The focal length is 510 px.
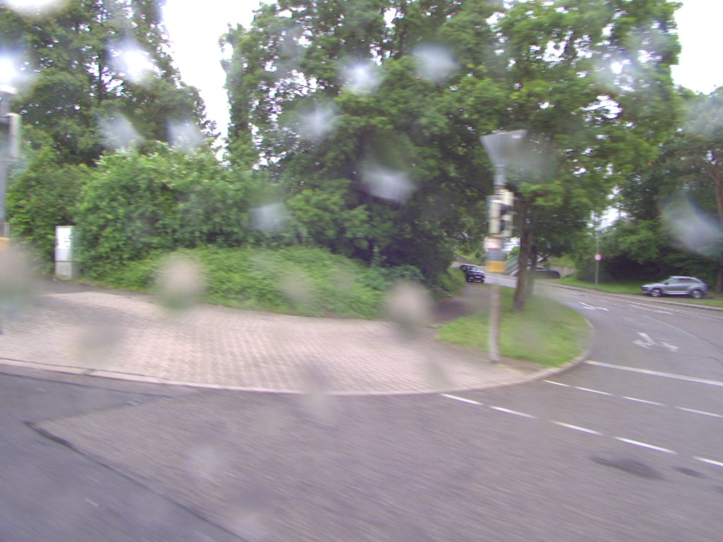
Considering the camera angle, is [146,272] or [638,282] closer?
[146,272]

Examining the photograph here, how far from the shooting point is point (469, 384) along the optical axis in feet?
24.8

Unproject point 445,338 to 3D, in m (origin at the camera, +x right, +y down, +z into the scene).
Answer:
(1.85, 1.43, 11.20)

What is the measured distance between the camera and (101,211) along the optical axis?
44.2ft

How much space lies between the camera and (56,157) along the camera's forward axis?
18047 mm

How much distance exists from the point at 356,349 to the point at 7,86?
6457 millimetres

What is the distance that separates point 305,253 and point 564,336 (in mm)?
7545

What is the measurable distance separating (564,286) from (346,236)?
38401mm

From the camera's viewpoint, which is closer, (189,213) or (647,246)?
(189,213)

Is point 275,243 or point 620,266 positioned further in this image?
point 620,266

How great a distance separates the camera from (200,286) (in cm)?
1228

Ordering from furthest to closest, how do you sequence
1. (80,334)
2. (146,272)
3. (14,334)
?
(146,272)
(80,334)
(14,334)

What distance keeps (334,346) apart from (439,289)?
18319mm

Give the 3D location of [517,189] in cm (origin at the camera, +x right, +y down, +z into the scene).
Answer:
(565, -288, 1862)

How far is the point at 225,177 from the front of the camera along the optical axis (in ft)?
51.2

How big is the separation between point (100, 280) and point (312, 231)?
6225 millimetres

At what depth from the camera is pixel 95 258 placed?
45.3 feet

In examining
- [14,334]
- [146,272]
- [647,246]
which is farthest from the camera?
[647,246]

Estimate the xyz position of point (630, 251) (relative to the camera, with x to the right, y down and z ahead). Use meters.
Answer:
(24.61, -1.68, 47.04)

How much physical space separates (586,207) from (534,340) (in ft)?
27.0

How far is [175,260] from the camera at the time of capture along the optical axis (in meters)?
13.0

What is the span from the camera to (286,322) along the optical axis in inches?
434

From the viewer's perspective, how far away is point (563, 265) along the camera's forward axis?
5918 centimetres
